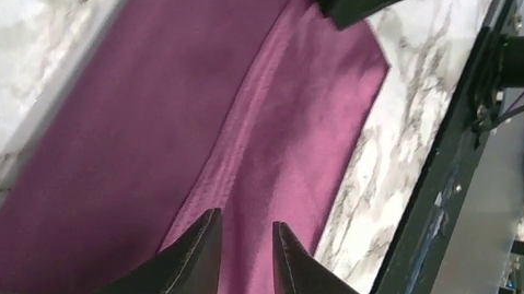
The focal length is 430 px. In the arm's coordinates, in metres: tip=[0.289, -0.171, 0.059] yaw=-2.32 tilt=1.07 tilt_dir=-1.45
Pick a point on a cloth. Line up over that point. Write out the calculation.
Cloth: pixel (222, 96)
Going straight down, the gripper lands at: (179, 216)
Gap right in the picture ≈ 0.026 m
Gap up in the picture ≈ 0.049 m
Picture right, in the arm's axes = (cos(yaw), sin(yaw)) = (cos(-2.32), sin(-2.32)) = (-0.681, -0.732)
Picture up, in the arm's axes = (-sin(yaw), cos(yaw)) = (0.732, -0.681)
Move = gap right * picture right + gap up * picture up = 0.026 * (-0.681, -0.732) + 0.049 * (0.732, -0.681) = (0.018, -0.052) m
Goal = tip + move = (0.289, -0.171) + (0.018, -0.052) = (0.307, -0.223) m
Distance to move = sqrt(0.018^2 + (-0.052)^2) = 0.055 m
Lined up before the move (within 0.02 m)? 0.055 >= 0.02, so no
